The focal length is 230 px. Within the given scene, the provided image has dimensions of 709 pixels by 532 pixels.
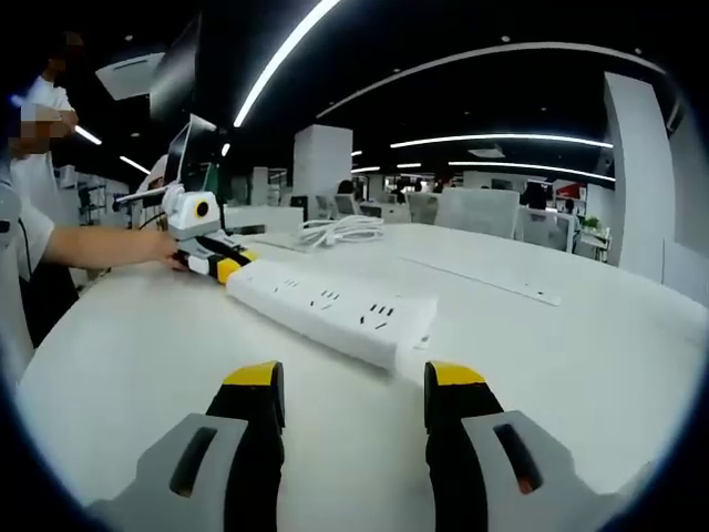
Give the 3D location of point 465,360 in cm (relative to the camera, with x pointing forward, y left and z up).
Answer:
(14.7, -8.1, -6.8)

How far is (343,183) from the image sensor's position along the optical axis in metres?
3.31

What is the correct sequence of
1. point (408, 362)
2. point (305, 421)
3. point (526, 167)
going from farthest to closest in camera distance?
point (526, 167), point (408, 362), point (305, 421)

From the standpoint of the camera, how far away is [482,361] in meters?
0.14

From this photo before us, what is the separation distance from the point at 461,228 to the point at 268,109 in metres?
4.53

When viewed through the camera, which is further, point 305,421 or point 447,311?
point 447,311

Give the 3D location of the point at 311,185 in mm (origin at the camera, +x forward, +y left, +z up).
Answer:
(4610, 873, 1663)

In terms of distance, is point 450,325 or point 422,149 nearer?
point 450,325

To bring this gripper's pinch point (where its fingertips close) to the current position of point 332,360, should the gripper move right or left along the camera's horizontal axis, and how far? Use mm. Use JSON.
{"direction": "left", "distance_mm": 26}

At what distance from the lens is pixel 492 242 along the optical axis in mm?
647

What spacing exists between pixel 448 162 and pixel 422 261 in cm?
576.1

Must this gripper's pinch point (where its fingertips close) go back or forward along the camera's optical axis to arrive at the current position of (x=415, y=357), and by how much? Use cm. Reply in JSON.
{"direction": "forward", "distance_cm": 2.8}

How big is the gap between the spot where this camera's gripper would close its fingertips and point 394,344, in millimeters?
17

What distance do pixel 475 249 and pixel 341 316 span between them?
0.47 meters

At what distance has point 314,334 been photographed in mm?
169

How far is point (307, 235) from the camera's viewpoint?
0.51m

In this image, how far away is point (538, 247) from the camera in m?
0.59

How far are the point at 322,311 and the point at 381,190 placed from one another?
5637 mm

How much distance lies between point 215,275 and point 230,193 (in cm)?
557.8

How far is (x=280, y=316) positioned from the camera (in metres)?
0.19

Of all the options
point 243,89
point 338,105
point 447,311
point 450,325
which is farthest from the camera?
point 338,105

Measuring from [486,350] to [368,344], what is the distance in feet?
0.32

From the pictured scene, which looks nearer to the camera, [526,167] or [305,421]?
[305,421]

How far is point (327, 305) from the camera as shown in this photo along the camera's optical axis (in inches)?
6.90

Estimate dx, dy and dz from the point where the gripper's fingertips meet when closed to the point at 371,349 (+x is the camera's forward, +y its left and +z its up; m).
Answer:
(0.015, 0.000, 0.003)

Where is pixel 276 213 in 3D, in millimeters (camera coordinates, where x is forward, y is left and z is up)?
(2153, 752, 512)

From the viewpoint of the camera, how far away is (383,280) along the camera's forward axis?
0.31 m
